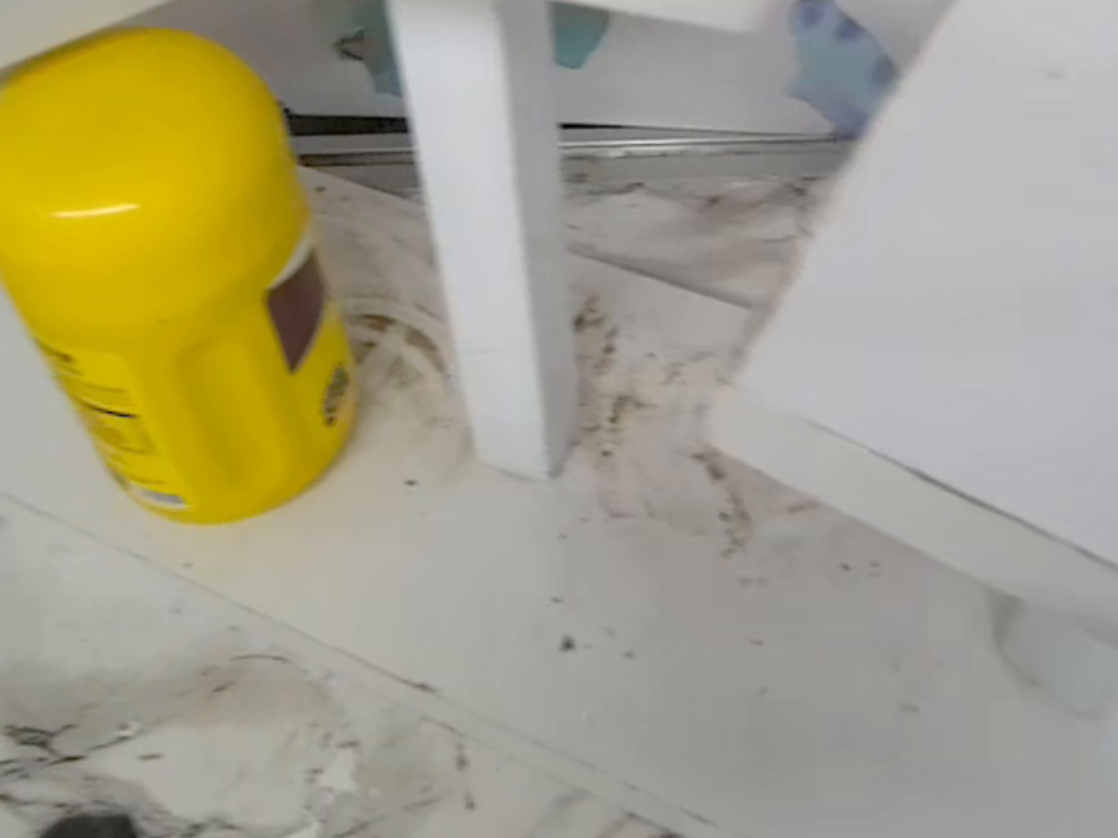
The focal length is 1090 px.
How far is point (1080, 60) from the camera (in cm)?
20.9
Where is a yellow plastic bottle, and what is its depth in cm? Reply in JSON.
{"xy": [130, 168], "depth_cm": 23.7}
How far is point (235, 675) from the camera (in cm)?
29.7
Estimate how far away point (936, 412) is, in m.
0.155
